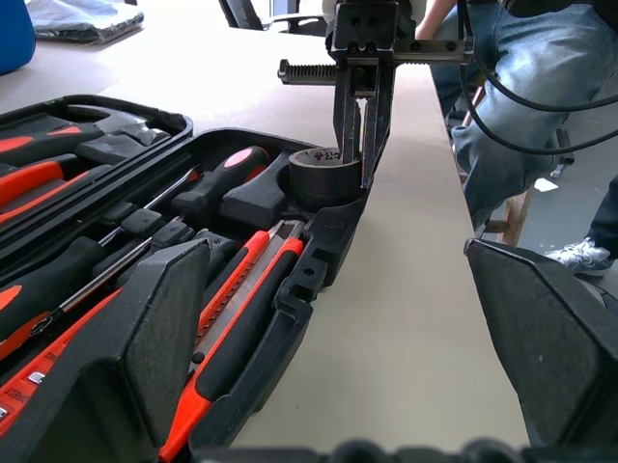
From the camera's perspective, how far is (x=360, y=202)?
0.736 feet

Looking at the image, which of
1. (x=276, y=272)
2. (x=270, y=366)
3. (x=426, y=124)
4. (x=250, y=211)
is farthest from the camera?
(x=426, y=124)

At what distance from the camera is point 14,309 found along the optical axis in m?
0.156

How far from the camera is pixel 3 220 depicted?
0.631 feet

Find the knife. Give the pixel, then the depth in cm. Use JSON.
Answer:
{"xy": [253, 289], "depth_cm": 17.6}

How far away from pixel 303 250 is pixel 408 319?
6.2cm

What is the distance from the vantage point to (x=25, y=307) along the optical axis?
6.23 inches

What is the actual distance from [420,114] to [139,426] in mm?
386

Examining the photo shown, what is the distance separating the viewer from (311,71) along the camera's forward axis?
231 millimetres

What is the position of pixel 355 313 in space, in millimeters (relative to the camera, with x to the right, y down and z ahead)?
(23, 40, 186)

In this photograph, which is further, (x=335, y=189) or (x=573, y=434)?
(x=335, y=189)

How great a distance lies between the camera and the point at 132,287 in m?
0.070

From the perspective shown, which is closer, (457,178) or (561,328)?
(561,328)

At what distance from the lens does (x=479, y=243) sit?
0.323ft

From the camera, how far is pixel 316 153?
0.239m

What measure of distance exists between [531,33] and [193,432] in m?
0.873

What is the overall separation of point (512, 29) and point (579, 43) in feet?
0.454

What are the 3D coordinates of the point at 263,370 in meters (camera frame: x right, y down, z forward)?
(-0.017, 0.052, 0.141)
